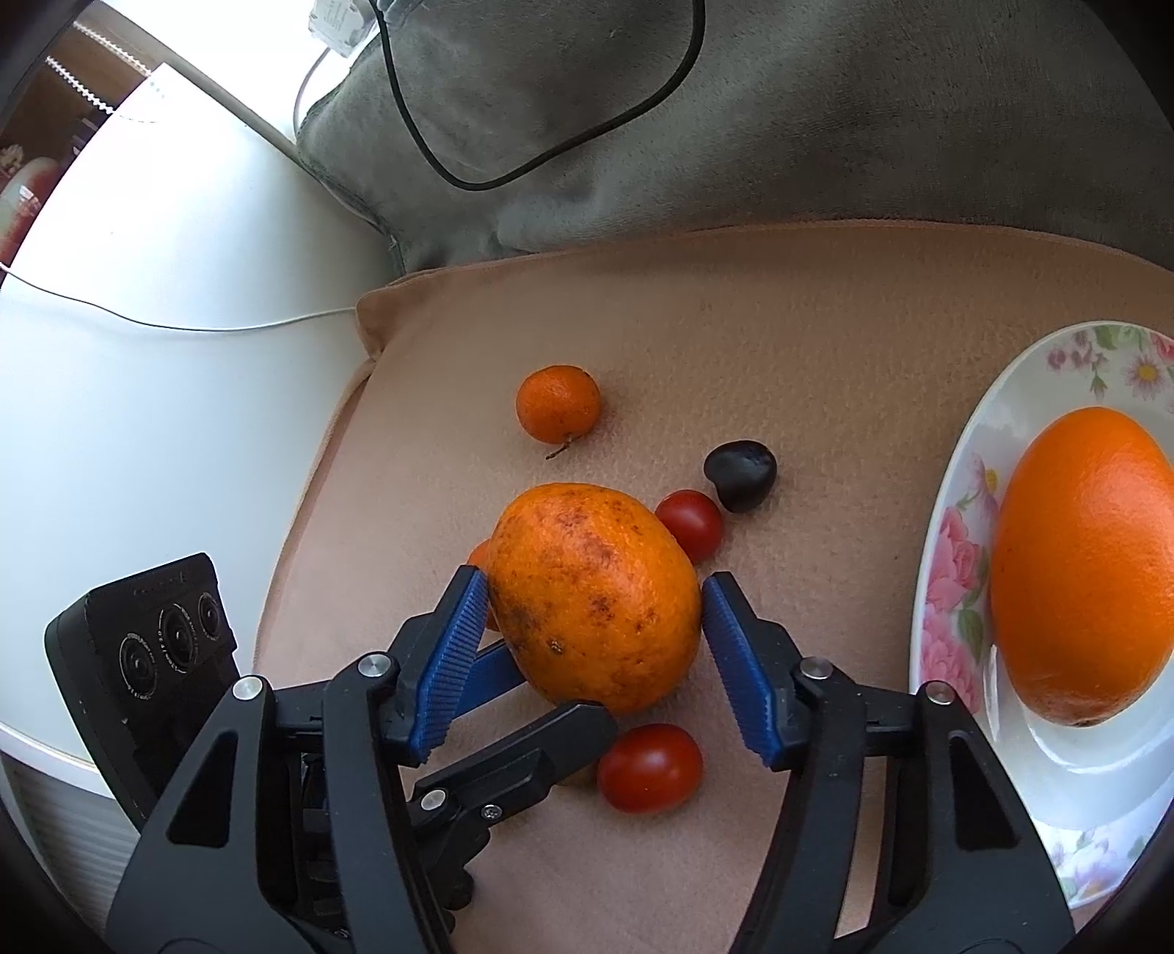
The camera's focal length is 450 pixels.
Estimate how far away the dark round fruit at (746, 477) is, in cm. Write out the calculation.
Real span: about 2.3 cm
Edges: (727, 443), (760, 503)
Apparent span = sqrt((760 - 727)^2 + (503 - 443)^2) = 68 px
Depth = focal length * real span / apparent span = 450 * 2.3 / 68 = 15.2 cm
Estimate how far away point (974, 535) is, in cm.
8.8
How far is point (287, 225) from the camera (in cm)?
28.3
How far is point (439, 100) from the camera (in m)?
0.16
